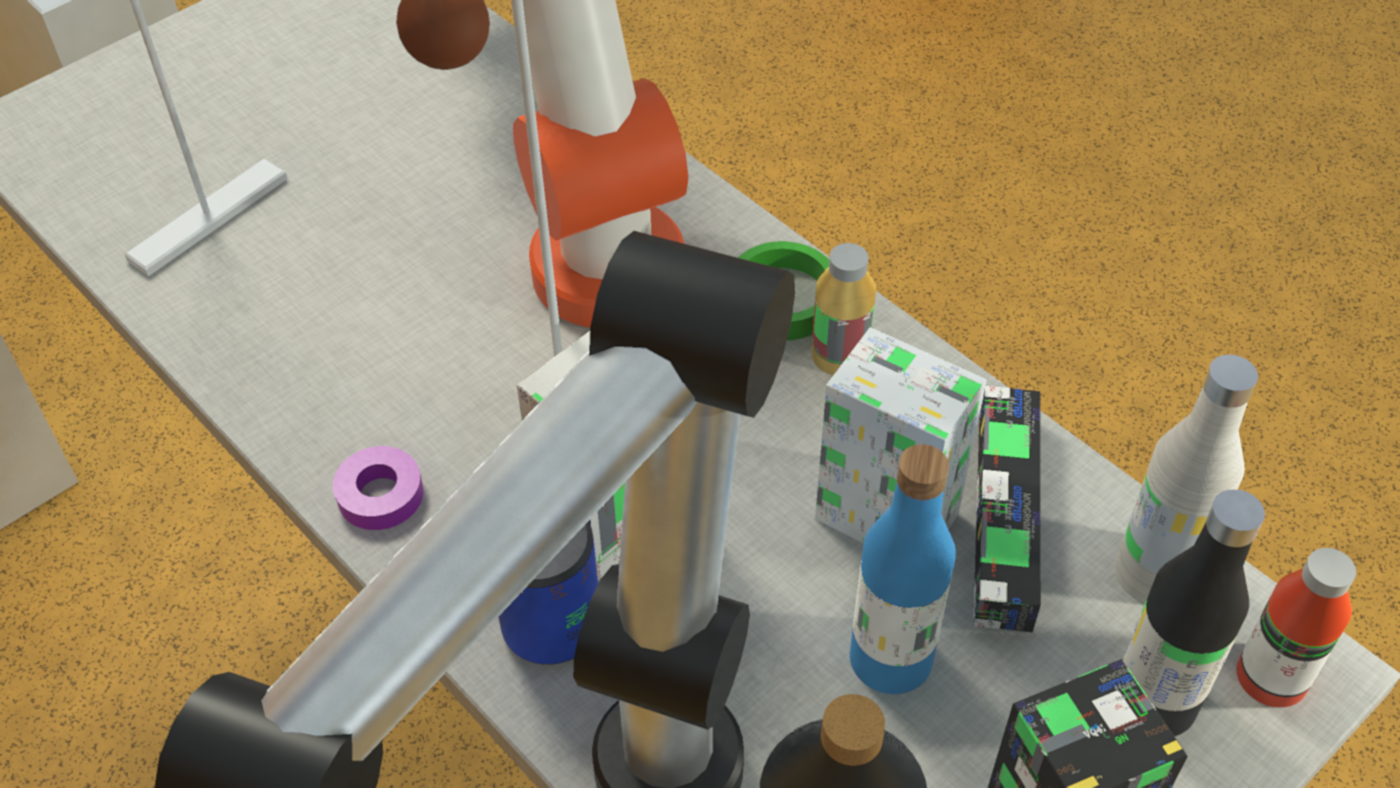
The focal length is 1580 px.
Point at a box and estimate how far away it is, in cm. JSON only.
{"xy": [1008, 511], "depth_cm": 116.9}
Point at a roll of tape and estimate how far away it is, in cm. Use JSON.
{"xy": [384, 505], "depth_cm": 120.0}
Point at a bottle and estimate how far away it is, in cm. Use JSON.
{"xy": [1187, 476], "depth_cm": 105.0}
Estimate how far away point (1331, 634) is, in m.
1.032
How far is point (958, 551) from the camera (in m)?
1.192
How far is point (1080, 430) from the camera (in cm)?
236.2
